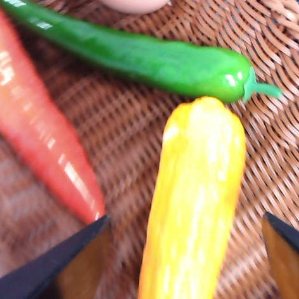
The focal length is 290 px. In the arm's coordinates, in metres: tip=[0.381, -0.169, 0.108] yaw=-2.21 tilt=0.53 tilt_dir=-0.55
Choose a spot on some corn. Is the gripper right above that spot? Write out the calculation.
Corn: at (195, 203)
Where the gripper would land: (192, 218)
Gap right in the image ≈ 0.002 m
Gap up in the image ≈ 0.008 m
Image right, in the arm's axes = (cos(yaw), sin(yaw)) = (cos(-2.21), sin(-2.21)) = (-0.597, -0.803)
Image up, in the arm's axes = (-sin(yaw), cos(yaw)) = (0.803, -0.597)
Move = gap right * image right + gap up * image up = 0.002 * (-0.597, -0.803) + 0.008 * (0.803, -0.597) = (0.005, -0.006) m
New position = tip + move = (0.381, -0.169) + (0.005, -0.006) = (0.386, -0.175) m
Length of the move = sqrt(0.005^2 + (-0.006)^2) = 0.008 m
Lined up (within 0.02 m)? 0.008 < 0.02, so yes
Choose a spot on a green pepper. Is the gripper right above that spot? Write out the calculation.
Green pepper: at (158, 59)
Where the gripper would land: (192, 218)
Gap right in the image ≈ -0.020 m
Gap up in the image ≈ 0.094 m
Image right, in the arm's axes = (cos(yaw), sin(yaw)) = (cos(-2.21), sin(-2.21)) = (-0.597, -0.803)
Image up, in the arm's axes = (-sin(yaw), cos(yaw)) = (0.803, -0.597)
Move = gap right * image right + gap up * image up = -0.020 * (-0.597, -0.803) + 0.094 * (0.803, -0.597) = (0.087, -0.040) m
New position = tip + move = (0.381, -0.169) + (0.087, -0.040) = (0.468, -0.209) m
Length of the move = sqrt(0.087^2 + (-0.040)^2) = 0.096 m
Lined up (within 0.02 m)? 0.096 >= 0.02, so no
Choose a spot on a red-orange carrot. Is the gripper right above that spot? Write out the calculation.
Red-orange carrot: at (37, 127)
Where the gripper would land: (192, 218)
Gap right in the image ≈ -0.088 m
Gap up in the image ≈ 0.051 m
Image right, in the arm's axes = (cos(yaw), sin(yaw)) = (cos(-2.21), sin(-2.21)) = (-0.597, -0.803)
Image up, in the arm's axes = (-sin(yaw), cos(yaw)) = (0.803, -0.597)
Move = gap right * image right + gap up * image up = -0.088 * (-0.597, -0.803) + 0.051 * (0.803, -0.597) = (0.093, 0.040) m
New position = tip + move = (0.381, -0.169) + (0.093, 0.040) = (0.474, -0.129) m
Length of the move = sqrt(0.093^2 + 0.040^2) = 0.101 m
Lined up (within 0.02 m)? 0.101 >= 0.02, so no
